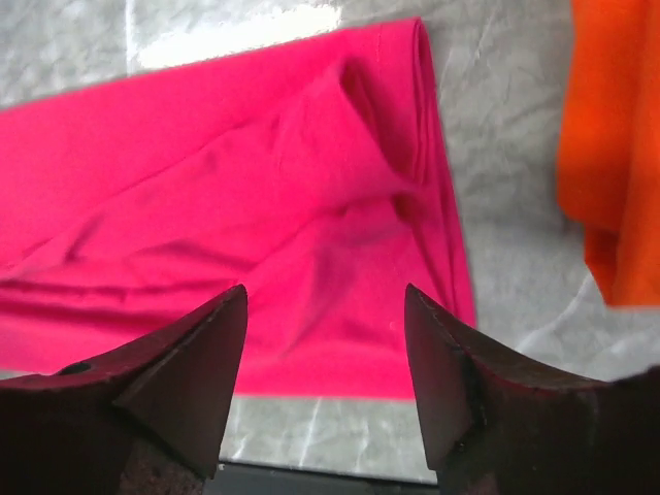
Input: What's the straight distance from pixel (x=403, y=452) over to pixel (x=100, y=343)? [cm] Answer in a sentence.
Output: As the crow flies, pixel (x=403, y=452) to pixel (x=100, y=343) is 21.2 centimetres.
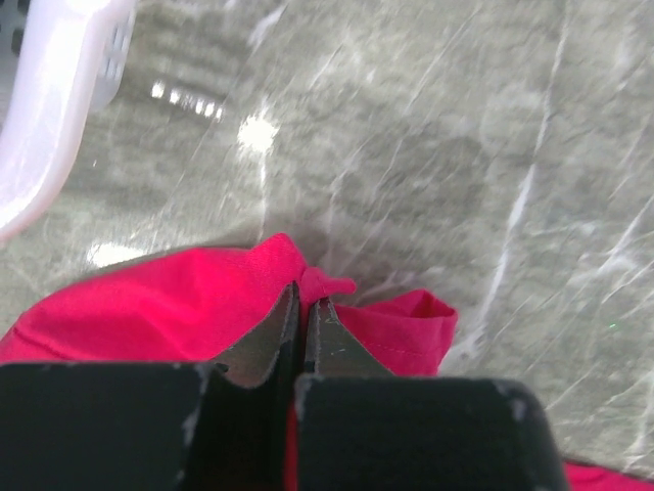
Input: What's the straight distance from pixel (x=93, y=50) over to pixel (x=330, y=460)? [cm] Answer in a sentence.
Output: As the crow flies, pixel (x=93, y=50) to pixel (x=330, y=460) is 8.4 centimetres.
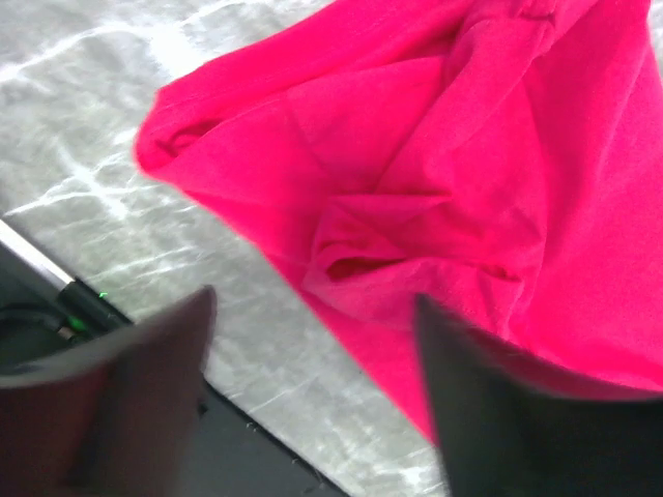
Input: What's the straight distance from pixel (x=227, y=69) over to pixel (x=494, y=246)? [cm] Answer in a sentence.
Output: As the crow flies, pixel (x=227, y=69) to pixel (x=494, y=246) is 15.4 centimetres.
